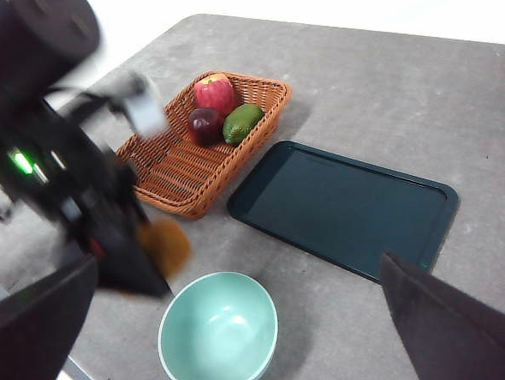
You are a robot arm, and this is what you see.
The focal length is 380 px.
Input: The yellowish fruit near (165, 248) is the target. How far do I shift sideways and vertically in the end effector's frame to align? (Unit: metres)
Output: To center the yellowish fruit near (165, 248) on the tool axis, the gripper moves 0.057 m left and 0.092 m down.
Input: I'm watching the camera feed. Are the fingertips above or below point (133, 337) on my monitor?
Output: In the image, the fingertips are above point (133, 337).
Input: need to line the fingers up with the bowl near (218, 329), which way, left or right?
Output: Relative to the end effector, the bowl near (218, 329) falls on the left.
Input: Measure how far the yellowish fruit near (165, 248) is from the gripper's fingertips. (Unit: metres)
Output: The yellowish fruit near (165, 248) lies roughly 0.189 m from the fingertips.
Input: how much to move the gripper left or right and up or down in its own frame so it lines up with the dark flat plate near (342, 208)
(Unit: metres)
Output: The in-plane displacement from the gripper axis to the dark flat plate near (342, 208) amounts to 0.137 m right and 0.155 m down.
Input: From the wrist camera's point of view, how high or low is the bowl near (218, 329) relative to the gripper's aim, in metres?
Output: Relative to where the jaws point in the wrist view, the bowl near (218, 329) is 0.246 m down.
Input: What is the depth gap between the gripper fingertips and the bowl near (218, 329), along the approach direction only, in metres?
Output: Along where the gripper points, the separation between its tips and the bowl near (218, 329) is 0.234 m.
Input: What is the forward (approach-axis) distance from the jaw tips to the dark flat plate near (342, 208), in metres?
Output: The along-axis distance from the fingertips to the dark flat plate near (342, 208) works out to 0.351 m.
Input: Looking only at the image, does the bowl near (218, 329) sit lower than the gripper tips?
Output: Yes.
